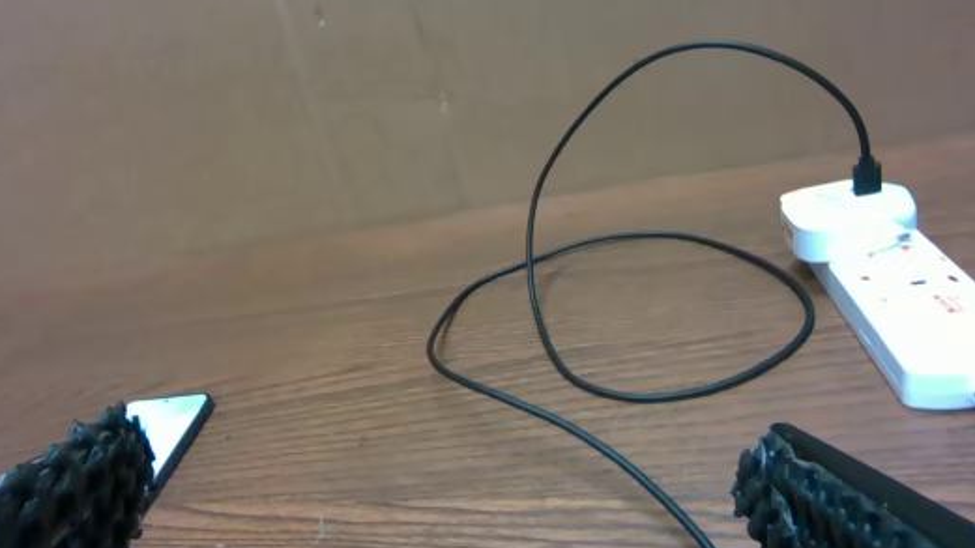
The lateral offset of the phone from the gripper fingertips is 21.0cm left.
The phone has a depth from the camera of 43.5cm.
